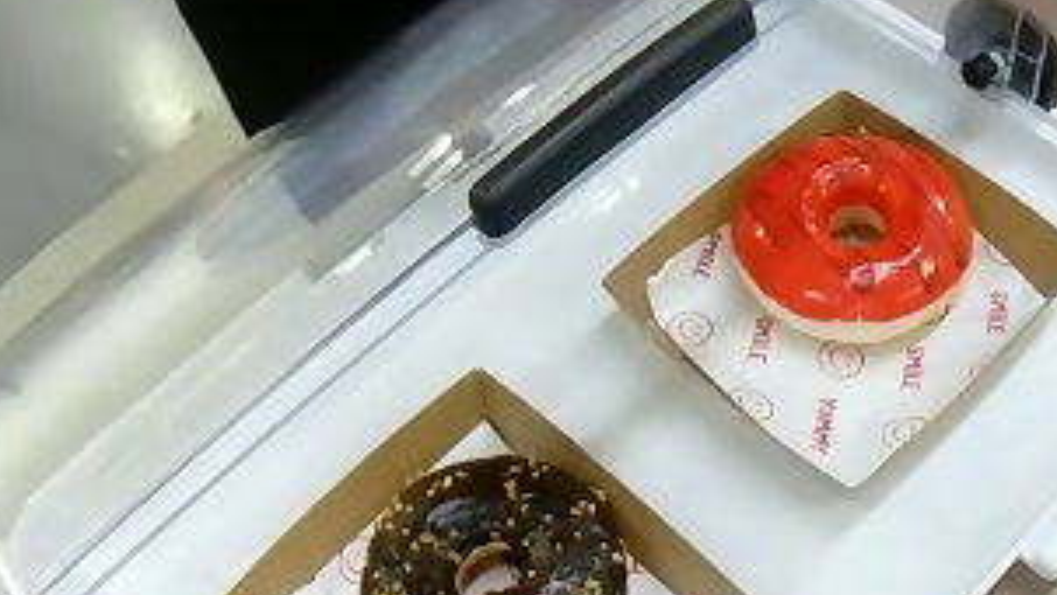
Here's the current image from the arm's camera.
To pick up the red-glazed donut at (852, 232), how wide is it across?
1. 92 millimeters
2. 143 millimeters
1. 92 millimeters

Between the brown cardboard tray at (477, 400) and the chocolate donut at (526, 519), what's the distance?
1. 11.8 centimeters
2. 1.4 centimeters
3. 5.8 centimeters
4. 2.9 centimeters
3. 5.8 centimeters

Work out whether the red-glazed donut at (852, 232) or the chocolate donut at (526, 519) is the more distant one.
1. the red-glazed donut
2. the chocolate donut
1. the red-glazed donut

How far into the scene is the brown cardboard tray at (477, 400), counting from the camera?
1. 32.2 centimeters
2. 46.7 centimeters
2. 46.7 centimeters

